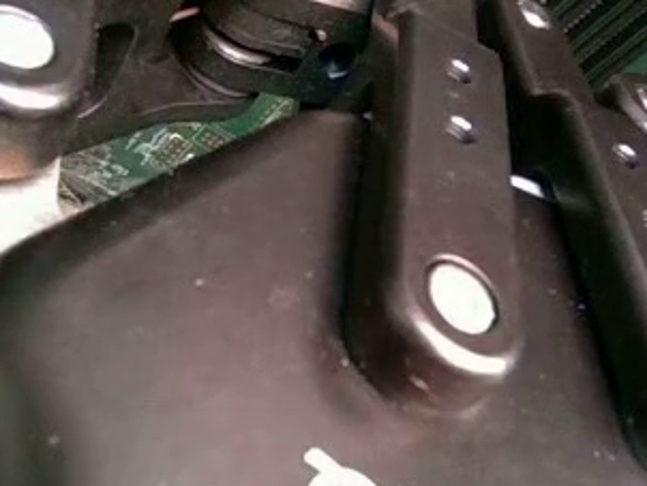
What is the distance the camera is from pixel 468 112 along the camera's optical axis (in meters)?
0.093

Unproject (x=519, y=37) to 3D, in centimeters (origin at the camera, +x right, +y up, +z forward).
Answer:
(2.8, 2.9, 11.8)

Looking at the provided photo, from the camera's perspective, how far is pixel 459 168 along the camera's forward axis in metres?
0.085

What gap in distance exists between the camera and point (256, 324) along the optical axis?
0.070 m

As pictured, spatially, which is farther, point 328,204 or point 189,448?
point 328,204

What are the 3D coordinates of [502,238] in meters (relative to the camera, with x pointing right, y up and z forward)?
(0.017, 0.001, 0.081)

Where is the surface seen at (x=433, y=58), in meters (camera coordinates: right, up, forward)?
(0.013, 0.021, 0.097)

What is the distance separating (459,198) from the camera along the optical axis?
0.082m

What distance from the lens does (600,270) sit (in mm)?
90

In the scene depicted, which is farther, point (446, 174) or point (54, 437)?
point (446, 174)

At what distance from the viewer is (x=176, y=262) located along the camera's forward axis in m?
0.071

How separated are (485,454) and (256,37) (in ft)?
0.232

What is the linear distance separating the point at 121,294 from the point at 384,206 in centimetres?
2.5

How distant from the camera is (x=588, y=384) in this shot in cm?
8.3

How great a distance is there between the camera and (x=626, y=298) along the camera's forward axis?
86 millimetres

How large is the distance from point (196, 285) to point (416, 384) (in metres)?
0.020

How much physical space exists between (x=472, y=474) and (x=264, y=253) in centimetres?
2.5

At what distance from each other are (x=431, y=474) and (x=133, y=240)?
0.100 ft

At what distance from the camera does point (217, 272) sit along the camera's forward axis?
7.2cm
